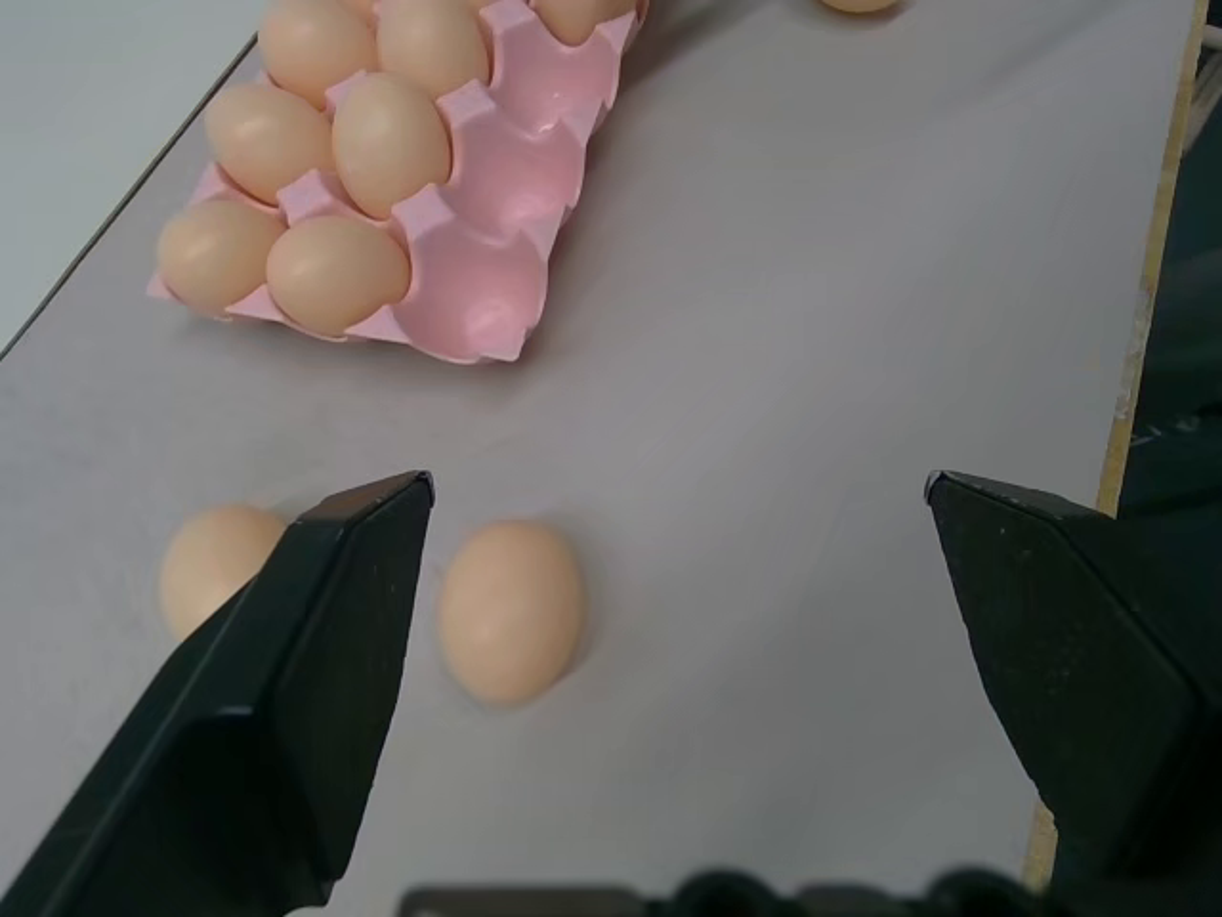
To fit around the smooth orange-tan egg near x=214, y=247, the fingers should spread 3.5 centimetres.
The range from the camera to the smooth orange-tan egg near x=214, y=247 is 23.9 centimetres.
